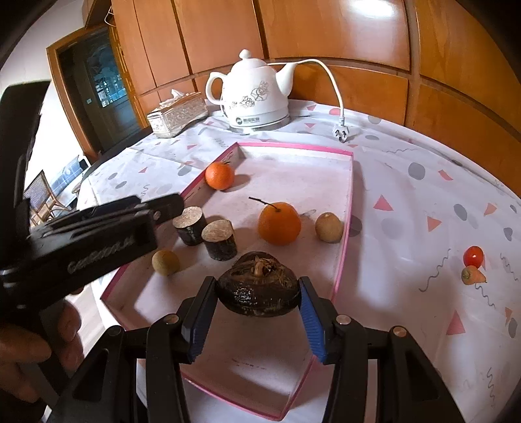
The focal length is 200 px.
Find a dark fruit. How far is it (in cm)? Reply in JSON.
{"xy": [259, 287], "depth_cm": 9.6}
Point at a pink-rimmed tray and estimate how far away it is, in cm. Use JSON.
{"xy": [254, 363], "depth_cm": 12.1}
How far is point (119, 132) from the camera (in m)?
2.942
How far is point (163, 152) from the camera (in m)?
0.434
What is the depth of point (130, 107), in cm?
287.2
